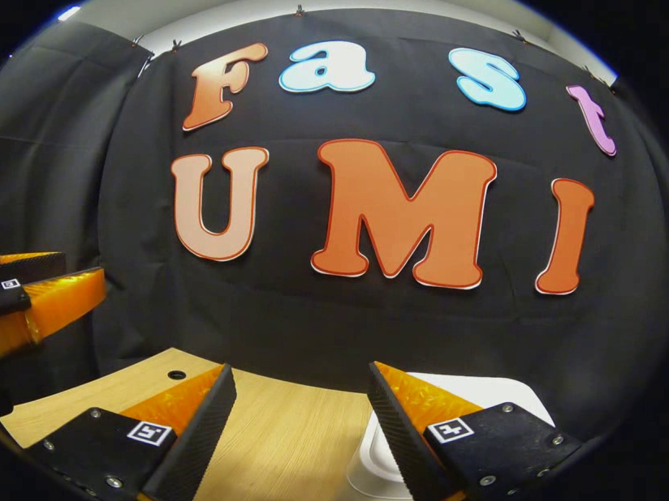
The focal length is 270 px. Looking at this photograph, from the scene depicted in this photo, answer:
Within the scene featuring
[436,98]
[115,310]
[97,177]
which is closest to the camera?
[436,98]

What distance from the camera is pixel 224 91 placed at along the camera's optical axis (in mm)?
507

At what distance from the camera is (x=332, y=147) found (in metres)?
0.476

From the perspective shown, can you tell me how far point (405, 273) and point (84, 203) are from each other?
81.5 centimetres

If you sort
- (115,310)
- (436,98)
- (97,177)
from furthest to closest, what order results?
1. (115,310)
2. (97,177)
3. (436,98)

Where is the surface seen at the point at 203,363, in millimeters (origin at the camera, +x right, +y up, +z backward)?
(-393, -399, -653)

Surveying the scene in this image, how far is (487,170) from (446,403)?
0.480 meters

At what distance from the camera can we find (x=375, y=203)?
1.562 feet

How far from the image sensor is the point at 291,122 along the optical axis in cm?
48.8

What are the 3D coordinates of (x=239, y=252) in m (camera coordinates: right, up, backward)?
(-0.216, -0.004, -0.562)

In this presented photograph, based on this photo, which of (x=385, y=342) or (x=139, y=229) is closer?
(x=385, y=342)

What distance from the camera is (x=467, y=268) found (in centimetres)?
46.2

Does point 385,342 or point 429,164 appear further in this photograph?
point 385,342

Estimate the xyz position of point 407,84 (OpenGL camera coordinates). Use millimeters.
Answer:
(169, 394, -424)

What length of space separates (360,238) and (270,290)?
9.54 inches

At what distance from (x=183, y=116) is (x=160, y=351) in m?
0.849

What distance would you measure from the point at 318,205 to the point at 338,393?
552 mm

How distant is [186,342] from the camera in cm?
68.2

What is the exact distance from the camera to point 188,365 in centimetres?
62.5

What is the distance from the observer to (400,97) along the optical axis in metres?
0.434

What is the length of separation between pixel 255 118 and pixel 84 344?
868mm

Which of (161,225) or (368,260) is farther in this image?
(161,225)

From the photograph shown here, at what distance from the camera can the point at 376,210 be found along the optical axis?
478mm
